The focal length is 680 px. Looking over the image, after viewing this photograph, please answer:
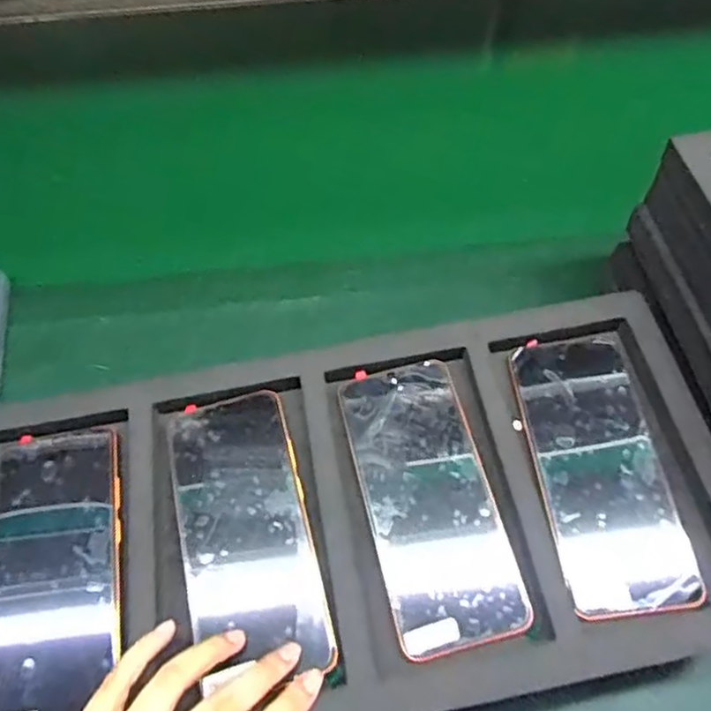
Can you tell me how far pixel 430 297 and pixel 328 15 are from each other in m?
1.160

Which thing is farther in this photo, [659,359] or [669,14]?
[669,14]

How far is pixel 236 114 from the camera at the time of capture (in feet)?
5.053

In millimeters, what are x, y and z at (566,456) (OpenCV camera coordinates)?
(136, 61, 455)

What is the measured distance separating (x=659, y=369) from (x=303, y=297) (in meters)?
0.293

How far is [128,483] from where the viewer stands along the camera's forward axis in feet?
1.490

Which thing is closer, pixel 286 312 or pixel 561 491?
pixel 561 491

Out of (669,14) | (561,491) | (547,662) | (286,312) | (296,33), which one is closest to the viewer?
(547,662)

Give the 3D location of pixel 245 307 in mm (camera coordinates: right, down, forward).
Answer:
(-97, -46, 604)

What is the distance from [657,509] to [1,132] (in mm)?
1317

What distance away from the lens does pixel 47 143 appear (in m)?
1.351

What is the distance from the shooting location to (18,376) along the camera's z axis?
1.911ft

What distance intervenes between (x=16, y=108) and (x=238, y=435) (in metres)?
1.124

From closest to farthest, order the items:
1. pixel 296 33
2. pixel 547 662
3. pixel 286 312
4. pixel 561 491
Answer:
pixel 547 662 → pixel 561 491 → pixel 286 312 → pixel 296 33

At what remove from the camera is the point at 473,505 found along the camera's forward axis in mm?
442

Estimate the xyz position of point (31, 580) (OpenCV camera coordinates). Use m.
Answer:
(-0.195, 0.132, 0.435)

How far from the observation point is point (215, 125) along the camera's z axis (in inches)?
60.92

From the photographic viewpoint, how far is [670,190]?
1.498 feet

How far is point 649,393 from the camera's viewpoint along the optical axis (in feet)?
1.565

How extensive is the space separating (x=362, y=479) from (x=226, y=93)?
1.306 m

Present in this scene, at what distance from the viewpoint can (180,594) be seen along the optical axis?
429mm

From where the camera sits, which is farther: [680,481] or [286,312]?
[286,312]

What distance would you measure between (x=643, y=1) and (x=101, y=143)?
1197 millimetres
